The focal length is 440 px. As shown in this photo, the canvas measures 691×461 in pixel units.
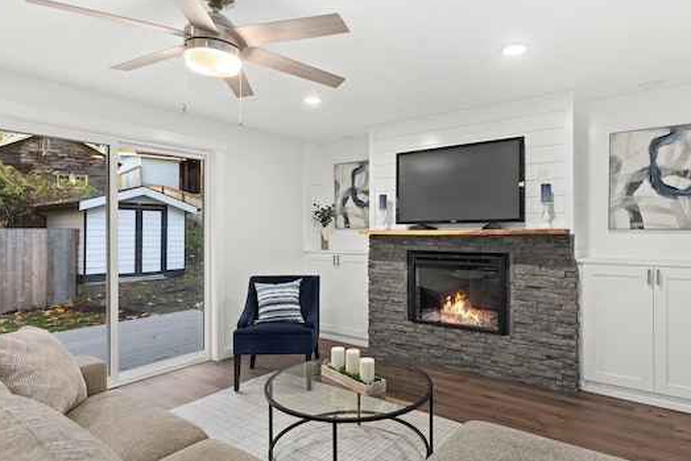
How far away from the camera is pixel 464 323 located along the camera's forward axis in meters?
3.98

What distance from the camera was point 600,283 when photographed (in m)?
3.35

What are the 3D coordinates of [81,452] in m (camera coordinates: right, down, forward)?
(-0.55, 0.46, 0.94)

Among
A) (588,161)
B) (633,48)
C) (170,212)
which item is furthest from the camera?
(170,212)

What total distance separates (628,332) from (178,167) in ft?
13.6

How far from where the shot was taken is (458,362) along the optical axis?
156 inches

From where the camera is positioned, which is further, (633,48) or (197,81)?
(197,81)

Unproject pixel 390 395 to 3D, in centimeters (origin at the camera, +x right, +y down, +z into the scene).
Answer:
(25, 90, 237)

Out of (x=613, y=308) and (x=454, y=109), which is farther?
(x=454, y=109)

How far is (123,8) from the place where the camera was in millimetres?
2245

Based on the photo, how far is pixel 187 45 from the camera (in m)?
1.92

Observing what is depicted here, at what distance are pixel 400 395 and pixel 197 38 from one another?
198 cm

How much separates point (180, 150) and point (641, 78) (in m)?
3.87

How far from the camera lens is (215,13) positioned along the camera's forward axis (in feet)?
6.68

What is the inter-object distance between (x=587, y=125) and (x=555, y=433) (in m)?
2.45

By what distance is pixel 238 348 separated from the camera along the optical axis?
11.5 ft

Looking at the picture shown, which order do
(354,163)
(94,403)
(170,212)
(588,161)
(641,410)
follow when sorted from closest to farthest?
(94,403) → (641,410) → (588,161) → (170,212) → (354,163)

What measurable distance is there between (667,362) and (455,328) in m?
1.61

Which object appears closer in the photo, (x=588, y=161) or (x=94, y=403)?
(x=94, y=403)

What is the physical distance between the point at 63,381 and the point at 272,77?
2.27m

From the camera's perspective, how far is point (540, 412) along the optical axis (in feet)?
9.97

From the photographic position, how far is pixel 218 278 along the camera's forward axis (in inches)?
176

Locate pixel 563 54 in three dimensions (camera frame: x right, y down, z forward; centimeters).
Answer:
(135, -109, 268)
